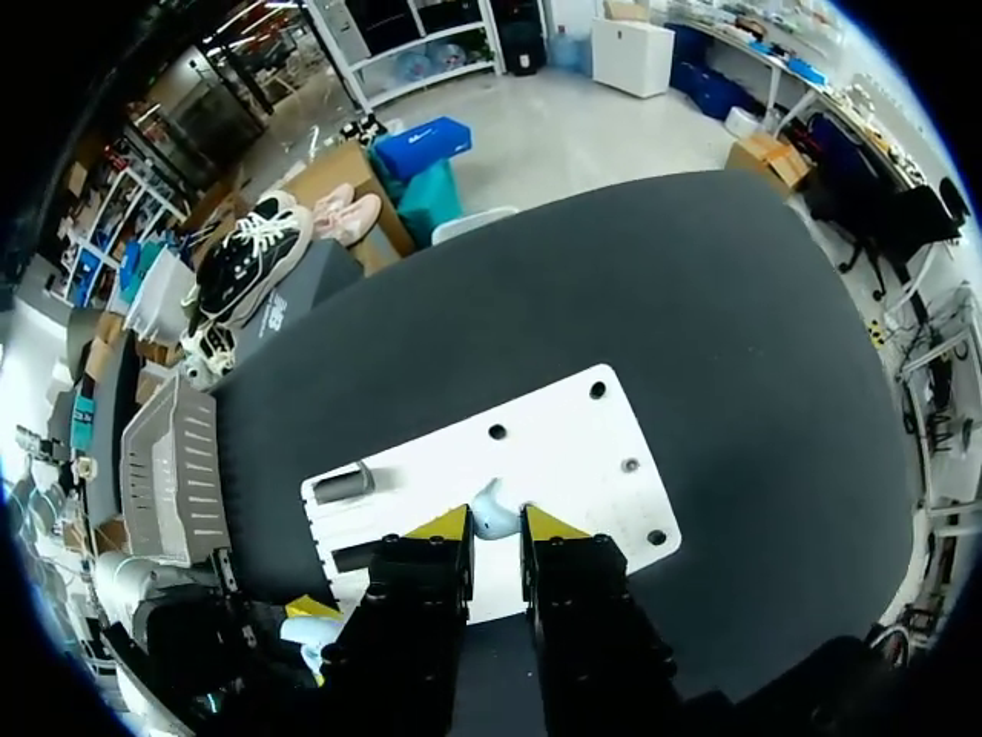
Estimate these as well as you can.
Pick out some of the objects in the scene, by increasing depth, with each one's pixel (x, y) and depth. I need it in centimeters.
1. white board with holes: [576, 449], 22.9 cm
2. gray cylindrical part: [358, 482], 22.9 cm
3. black and white sneaker: [237, 275], 43.5 cm
4. pink shoe: [349, 224], 63.2 cm
5. pink shoe: [341, 197], 68.3 cm
6. cardboard box: [346, 163], 80.2 cm

